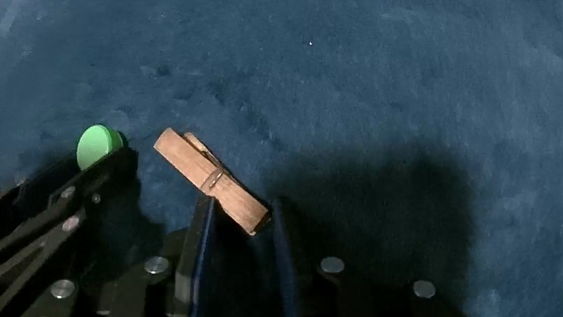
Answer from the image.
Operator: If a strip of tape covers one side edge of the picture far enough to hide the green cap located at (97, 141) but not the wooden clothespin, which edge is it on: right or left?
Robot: left
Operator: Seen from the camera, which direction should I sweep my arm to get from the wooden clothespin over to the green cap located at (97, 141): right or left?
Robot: left
